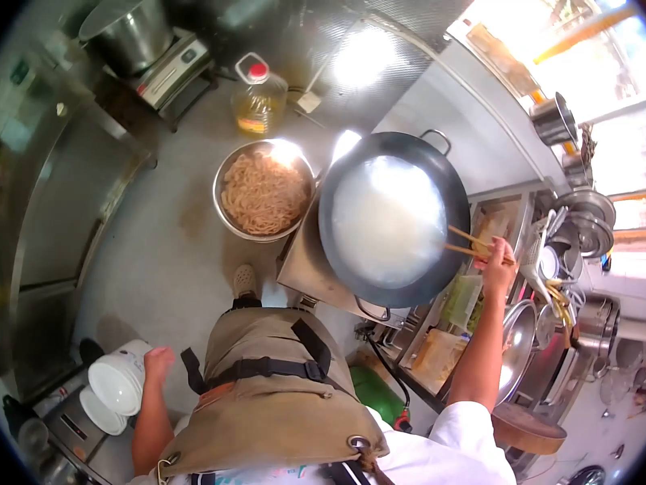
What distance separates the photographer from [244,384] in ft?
0.89

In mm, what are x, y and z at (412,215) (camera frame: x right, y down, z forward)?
(242, -72, 647)

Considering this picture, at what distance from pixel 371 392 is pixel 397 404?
14.1 centimetres

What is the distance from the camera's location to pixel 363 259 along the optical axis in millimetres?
621

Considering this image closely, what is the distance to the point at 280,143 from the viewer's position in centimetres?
85.1

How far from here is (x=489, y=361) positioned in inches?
13.42

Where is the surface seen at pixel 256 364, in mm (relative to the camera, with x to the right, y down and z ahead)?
(-99, 180, 328)

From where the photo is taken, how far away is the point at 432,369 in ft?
2.81

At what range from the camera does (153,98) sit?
2.590ft

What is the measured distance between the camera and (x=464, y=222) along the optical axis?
60.1 centimetres

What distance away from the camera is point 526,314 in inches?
23.91

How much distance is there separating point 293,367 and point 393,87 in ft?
3.06

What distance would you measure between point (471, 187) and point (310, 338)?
102.4 centimetres

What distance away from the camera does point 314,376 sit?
0.32 metres

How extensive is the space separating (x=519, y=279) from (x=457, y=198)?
0.46m

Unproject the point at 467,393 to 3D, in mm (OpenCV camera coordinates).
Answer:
(251, 266, 322)
